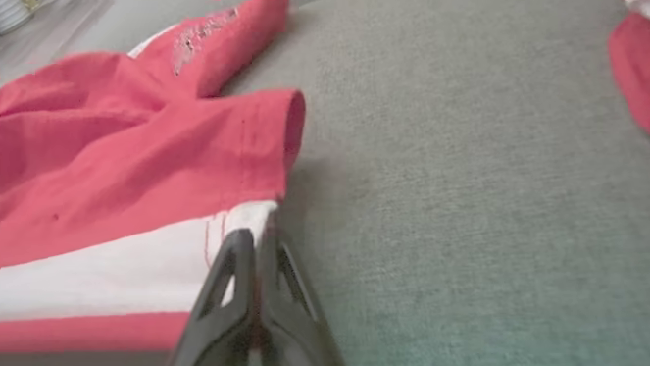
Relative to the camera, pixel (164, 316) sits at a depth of 12.9cm.
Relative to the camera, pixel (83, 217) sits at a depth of 19.2cm.
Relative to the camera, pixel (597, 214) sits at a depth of 15.8cm.
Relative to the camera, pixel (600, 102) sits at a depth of 19.0cm.
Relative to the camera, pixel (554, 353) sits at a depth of 13.3cm.
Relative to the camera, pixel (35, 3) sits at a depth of 333.6cm.
